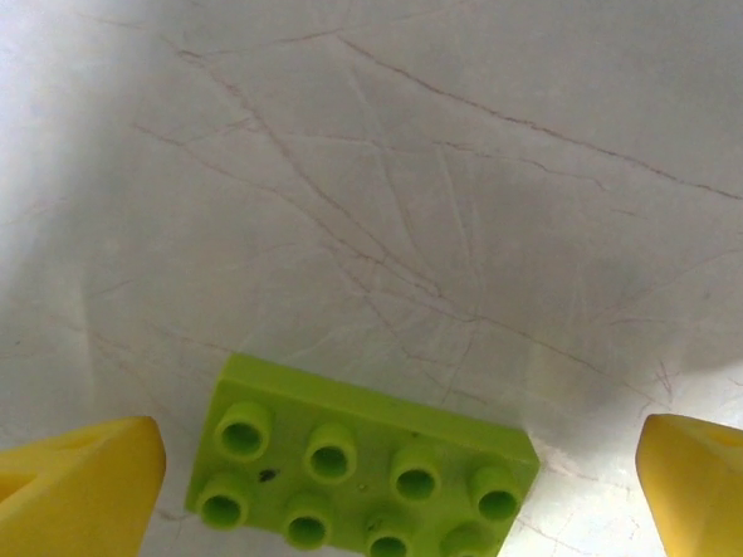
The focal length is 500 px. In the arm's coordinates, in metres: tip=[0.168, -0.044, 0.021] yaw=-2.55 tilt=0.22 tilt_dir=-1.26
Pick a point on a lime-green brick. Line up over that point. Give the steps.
Lime-green brick: pixel (362, 467)
Where the gripper would land: (399, 443)
Offset right in the image ≈ -0.007 m
Offset up in the image ≈ -0.007 m
Image right, in the arm's axes = (cos(yaw), sin(yaw)) = (cos(-2.55), sin(-2.55)) = (-0.830, -0.558)
Image up, in the arm's axes = (-sin(yaw), cos(yaw)) = (0.558, -0.830)
Move = offset right × image right + offset up × image up = -0.007 × (-0.830, -0.558) + (-0.007) × (0.558, -0.830) = (0.002, 0.010) m
Goal = tip + move = (0.168, -0.044) + (0.002, 0.010) = (0.170, -0.034) m
Length of the move = √(0.002² + 0.010²) = 0.010 m
Already lined up (within 0.02 m)? 0.010 < 0.02, so yes
